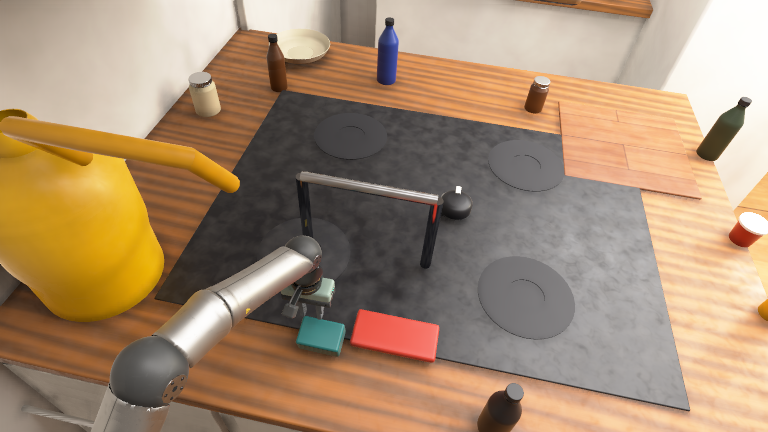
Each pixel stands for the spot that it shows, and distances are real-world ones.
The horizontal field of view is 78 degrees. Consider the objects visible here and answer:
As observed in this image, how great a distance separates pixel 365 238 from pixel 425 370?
42.3cm

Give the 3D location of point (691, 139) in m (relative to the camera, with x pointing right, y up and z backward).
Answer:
(1.164, 0.290, -1.809)

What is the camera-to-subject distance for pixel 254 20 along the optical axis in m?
2.23

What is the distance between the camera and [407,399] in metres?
1.10

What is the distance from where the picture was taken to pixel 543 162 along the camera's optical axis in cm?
165.4

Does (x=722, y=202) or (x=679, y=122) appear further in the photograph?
(x=679, y=122)

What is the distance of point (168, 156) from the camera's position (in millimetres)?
722

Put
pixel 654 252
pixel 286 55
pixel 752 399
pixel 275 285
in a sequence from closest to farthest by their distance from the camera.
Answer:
1. pixel 275 285
2. pixel 752 399
3. pixel 654 252
4. pixel 286 55

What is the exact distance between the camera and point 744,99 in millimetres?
1571

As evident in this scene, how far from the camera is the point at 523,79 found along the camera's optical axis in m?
2.03

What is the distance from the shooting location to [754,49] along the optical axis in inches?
81.69

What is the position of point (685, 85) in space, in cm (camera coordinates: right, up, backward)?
(142.0, 61.4, -225.0)

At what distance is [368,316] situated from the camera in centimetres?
120.1

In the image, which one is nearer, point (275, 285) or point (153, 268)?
point (275, 285)

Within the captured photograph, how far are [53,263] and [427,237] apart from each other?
0.84 meters

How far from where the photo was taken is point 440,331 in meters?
1.21

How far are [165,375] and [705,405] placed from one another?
117.7cm

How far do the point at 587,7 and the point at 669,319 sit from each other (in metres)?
1.99

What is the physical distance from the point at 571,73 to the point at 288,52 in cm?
180.6

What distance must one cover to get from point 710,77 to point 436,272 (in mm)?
1798

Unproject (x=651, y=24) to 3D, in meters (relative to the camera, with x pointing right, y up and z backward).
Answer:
(1.426, 1.021, -2.548)

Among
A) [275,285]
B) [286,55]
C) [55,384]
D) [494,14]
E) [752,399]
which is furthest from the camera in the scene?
[494,14]

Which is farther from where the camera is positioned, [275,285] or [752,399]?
[752,399]
